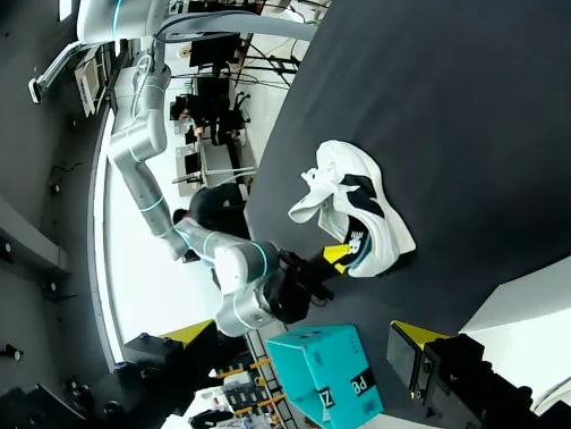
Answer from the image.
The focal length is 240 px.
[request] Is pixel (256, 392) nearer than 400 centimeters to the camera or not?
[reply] Yes
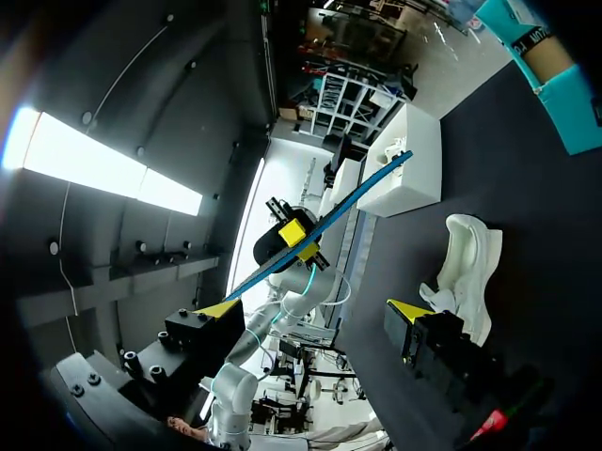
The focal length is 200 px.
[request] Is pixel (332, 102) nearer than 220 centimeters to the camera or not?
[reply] No
